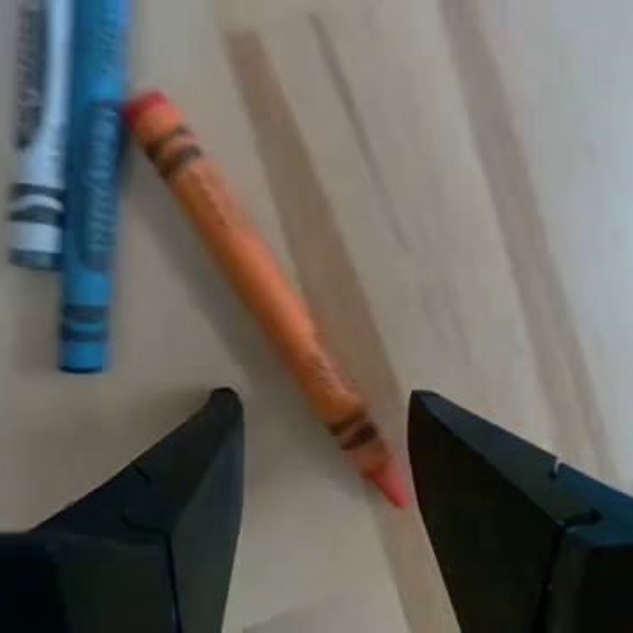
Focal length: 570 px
Which answer, left or right, is the mistaken side of the gripper where the blue crayon at (x=92, y=36) sits in the camera view?
=> right
The blue crayon at (x=92, y=36) would end up on which side, left or right, if the picture were turned through 180°?
=> right
